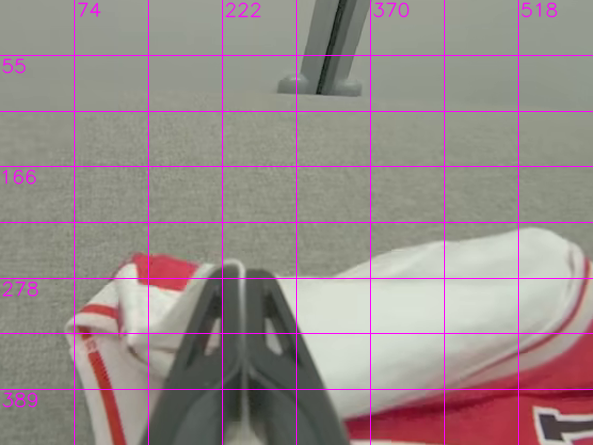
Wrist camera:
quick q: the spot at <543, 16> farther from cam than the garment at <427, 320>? Yep
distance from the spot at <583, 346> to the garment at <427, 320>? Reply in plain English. Somewhere around 6.5 cm.
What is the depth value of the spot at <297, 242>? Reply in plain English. It's roughly 21.9 cm from the lens.
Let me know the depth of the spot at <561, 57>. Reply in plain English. Depth: 76.5 cm.
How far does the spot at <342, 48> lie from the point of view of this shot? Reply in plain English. The spot at <342, 48> sits about 69.2 cm away.
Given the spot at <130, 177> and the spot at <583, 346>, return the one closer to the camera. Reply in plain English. Closer: the spot at <583, 346>
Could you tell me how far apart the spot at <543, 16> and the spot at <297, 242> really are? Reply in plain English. Looks like 65.9 cm.
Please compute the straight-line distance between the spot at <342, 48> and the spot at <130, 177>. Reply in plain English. approx 51.6 cm
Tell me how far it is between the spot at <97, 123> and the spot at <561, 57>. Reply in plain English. They're about 70.6 cm apart.
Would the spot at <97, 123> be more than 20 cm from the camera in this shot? Yep
